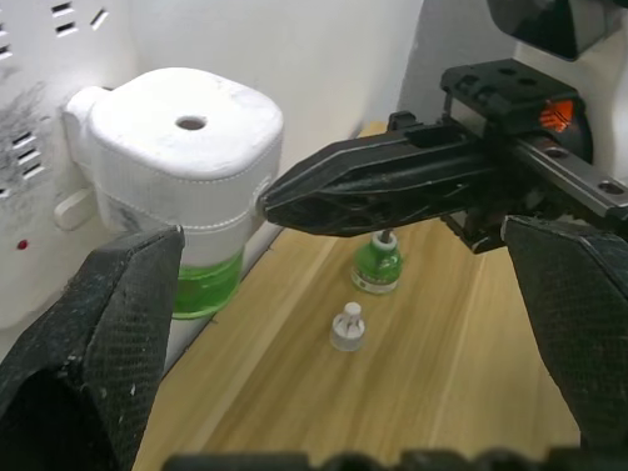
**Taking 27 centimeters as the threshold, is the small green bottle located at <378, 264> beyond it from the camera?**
Yes.

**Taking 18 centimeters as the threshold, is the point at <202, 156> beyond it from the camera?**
No.

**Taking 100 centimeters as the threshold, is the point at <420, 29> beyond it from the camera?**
No.

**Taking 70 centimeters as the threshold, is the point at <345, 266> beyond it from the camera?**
No.

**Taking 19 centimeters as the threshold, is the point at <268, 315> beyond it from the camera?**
Yes.

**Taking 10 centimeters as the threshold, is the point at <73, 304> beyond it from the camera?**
No.

